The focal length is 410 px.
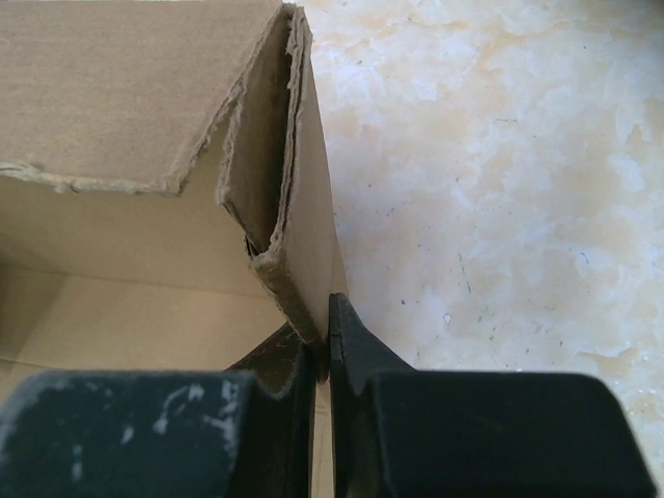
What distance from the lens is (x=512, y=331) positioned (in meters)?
0.22

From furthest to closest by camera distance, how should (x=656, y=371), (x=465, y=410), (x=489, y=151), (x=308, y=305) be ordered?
(x=489, y=151) > (x=656, y=371) > (x=308, y=305) > (x=465, y=410)

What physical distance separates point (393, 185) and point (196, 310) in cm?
14.3

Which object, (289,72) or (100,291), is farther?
(100,291)

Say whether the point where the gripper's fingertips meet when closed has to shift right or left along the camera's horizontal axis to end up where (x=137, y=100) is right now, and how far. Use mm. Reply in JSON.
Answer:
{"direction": "left", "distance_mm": 28}

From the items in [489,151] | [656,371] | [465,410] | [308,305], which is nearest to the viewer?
[465,410]

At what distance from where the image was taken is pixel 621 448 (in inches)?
1.19

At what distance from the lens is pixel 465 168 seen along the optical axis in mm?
247

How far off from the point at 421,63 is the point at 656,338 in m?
0.21

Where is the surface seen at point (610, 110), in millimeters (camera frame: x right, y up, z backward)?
(166, 85, -240)

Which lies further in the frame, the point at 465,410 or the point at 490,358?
the point at 490,358

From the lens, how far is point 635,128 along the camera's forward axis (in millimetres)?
235

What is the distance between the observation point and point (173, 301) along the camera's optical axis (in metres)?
0.25

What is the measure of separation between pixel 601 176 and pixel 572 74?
69 millimetres

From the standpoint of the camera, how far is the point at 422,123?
25.9 cm

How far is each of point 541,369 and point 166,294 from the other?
22.1 cm

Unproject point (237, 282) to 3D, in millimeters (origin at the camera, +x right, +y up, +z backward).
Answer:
(-54, -17, -230)

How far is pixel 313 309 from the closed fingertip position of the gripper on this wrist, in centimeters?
5.6

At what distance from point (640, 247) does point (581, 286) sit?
39 mm

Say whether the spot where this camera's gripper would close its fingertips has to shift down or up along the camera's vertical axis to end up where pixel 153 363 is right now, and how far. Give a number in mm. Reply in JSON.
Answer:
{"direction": "down", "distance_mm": 47}

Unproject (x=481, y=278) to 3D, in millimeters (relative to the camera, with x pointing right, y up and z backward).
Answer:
(85, -15, -231)

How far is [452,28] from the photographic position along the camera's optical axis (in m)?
0.27

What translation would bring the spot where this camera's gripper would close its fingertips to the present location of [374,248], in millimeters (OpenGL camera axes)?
(29, 22, -97)

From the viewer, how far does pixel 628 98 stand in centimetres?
24.0

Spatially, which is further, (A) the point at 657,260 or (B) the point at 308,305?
(A) the point at 657,260

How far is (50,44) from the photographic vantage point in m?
0.08

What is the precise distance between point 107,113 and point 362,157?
20.8 centimetres
